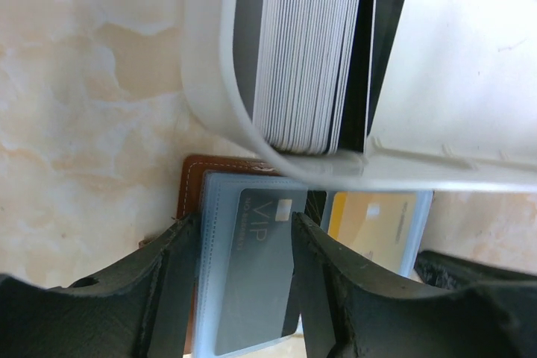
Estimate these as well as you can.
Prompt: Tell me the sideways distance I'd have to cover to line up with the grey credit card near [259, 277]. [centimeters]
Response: right 0.8

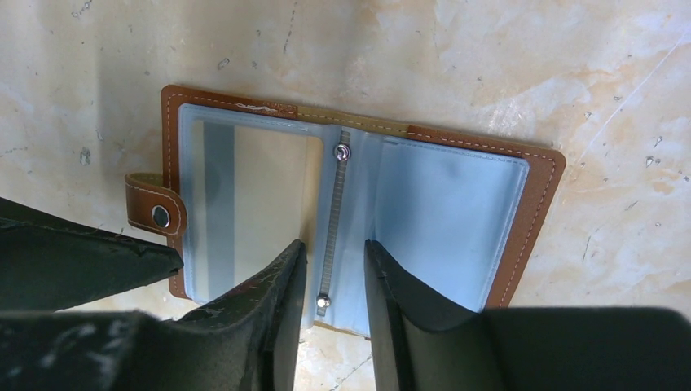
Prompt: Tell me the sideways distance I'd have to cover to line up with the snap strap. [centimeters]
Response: left 7.6

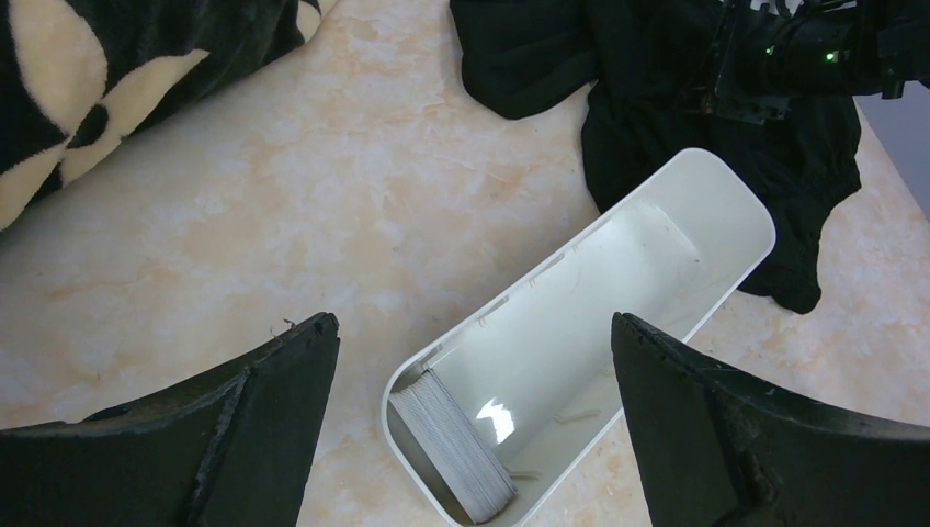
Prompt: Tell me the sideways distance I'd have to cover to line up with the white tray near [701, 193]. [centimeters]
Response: right 19.6

